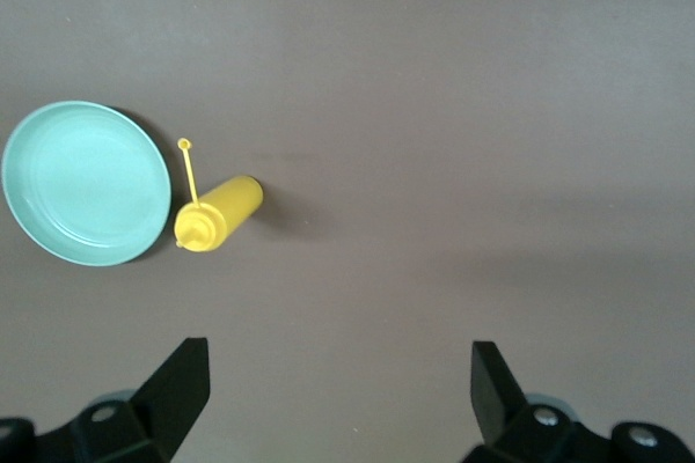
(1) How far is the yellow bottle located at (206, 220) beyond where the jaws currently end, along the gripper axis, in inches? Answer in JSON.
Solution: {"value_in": 9.5}
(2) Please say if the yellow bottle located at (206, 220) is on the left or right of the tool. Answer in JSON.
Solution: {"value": "left"}
